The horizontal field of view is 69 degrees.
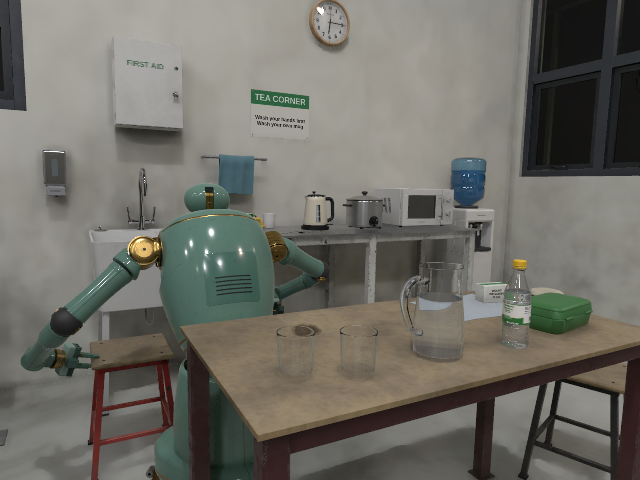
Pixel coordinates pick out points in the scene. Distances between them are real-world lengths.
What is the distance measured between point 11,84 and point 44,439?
180.1 centimetres

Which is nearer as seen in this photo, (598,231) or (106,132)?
(106,132)

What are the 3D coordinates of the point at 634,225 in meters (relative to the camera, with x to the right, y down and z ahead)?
(2.223, -0.103, 3.266)

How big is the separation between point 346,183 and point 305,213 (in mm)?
620

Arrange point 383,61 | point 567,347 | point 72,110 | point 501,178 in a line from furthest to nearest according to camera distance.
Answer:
point 501,178 → point 383,61 → point 72,110 → point 567,347

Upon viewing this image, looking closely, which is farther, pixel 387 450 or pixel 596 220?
pixel 596 220

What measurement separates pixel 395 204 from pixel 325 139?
677 millimetres

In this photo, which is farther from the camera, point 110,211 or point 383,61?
point 383,61

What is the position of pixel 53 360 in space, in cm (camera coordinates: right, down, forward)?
(-94.5, 42.7, 163.9)

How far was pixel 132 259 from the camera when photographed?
154.2 centimetres

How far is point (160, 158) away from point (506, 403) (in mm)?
2406

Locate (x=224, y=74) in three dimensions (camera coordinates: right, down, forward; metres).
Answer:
(-0.599, -1.038, 2.899)

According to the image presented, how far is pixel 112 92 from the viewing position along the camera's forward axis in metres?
2.62

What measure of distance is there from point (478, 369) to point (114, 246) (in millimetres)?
1764

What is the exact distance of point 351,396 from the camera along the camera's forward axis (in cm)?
86.0

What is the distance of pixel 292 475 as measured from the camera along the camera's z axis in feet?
5.99

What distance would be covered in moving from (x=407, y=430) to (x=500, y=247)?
2543 millimetres

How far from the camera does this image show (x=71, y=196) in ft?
8.47

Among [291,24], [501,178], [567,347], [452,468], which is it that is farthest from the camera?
[501,178]

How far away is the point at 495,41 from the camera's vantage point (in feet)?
12.88

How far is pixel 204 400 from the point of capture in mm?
1251

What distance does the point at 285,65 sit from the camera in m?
3.08

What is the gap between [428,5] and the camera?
3562 millimetres
